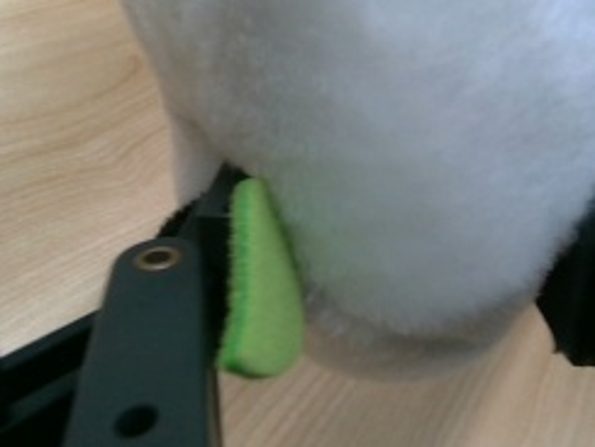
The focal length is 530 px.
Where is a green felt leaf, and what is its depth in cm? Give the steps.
Pixel: (262, 296)
Edges: (258, 378), (272, 200)
Apparent size = sqrt((272 - 258)^2 + (378 - 200)^2) = 179 px
True size ≈ 2.7 cm
Depth = focal length * true size / apparent size = 530 * 2.7 / 179 = 8.0 cm
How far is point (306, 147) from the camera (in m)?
0.08
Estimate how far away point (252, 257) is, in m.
0.08
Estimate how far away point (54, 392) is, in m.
0.07
